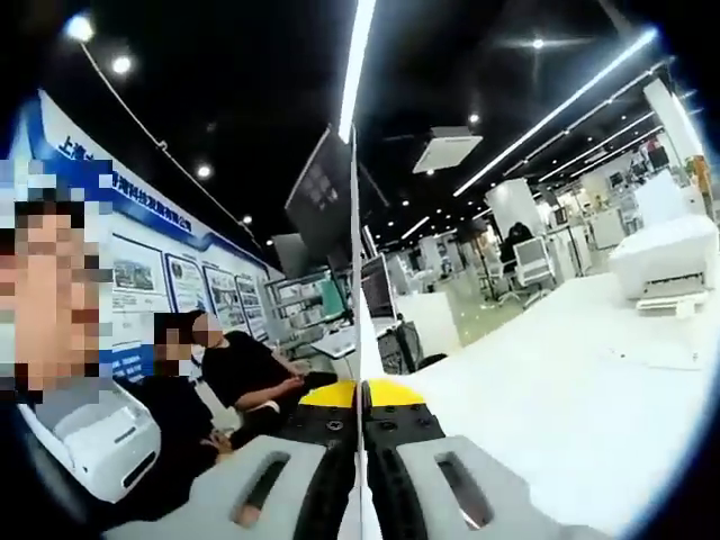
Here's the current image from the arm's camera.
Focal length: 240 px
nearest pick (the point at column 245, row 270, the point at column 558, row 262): point at column 558, row 262
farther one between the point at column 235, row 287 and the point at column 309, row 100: point at column 235, row 287
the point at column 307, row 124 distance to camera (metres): 2.22
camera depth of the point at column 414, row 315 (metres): 2.12
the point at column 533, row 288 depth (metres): 2.88
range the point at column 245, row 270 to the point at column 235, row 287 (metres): 0.80
